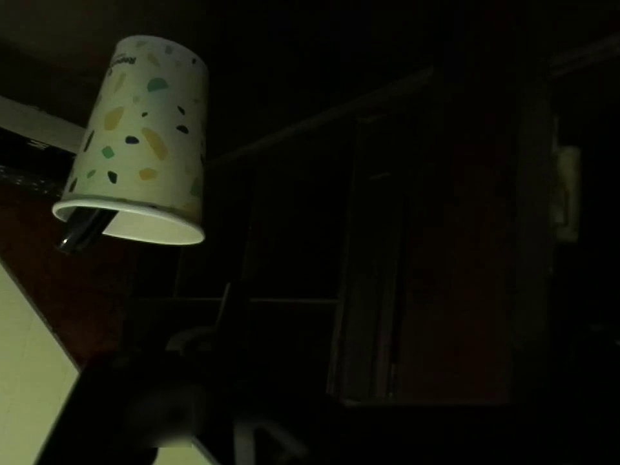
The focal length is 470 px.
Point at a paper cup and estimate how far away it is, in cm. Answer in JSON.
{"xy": [141, 155], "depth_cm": 25.9}
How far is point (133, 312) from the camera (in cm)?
56.3
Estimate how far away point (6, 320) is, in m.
0.885
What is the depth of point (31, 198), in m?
0.527
